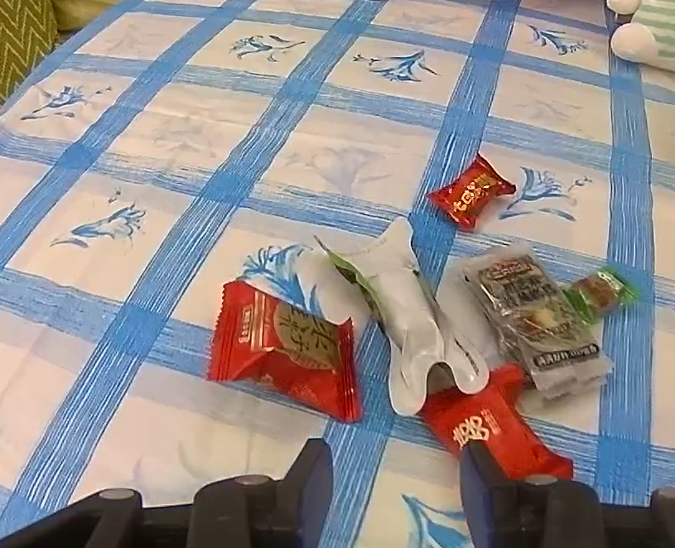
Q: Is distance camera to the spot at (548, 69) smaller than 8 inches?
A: No
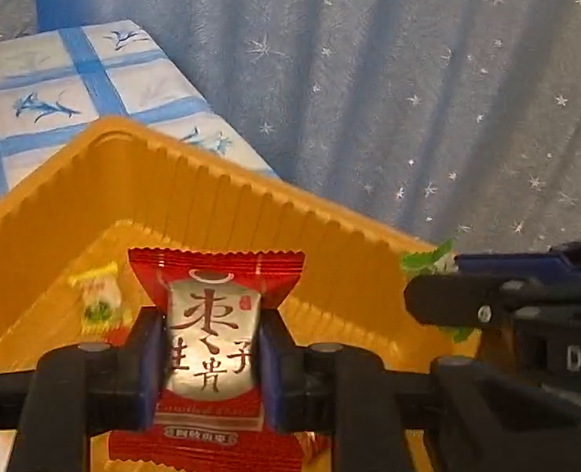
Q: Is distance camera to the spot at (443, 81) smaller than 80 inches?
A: Yes
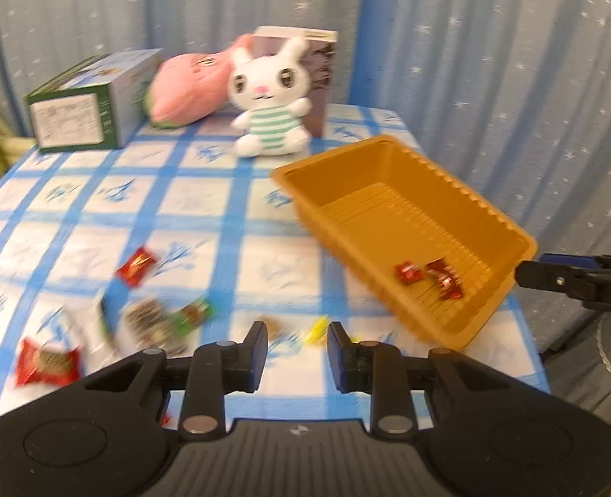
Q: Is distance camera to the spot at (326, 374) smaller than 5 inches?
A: No
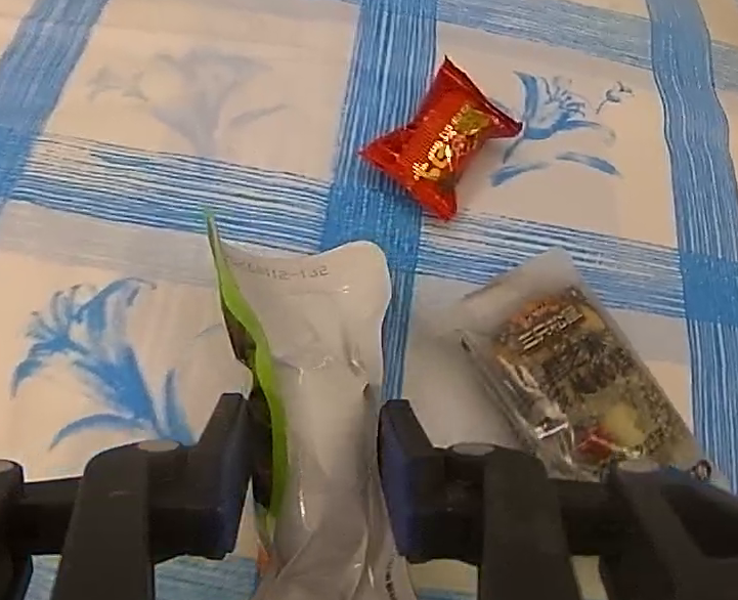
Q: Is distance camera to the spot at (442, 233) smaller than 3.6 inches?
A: No
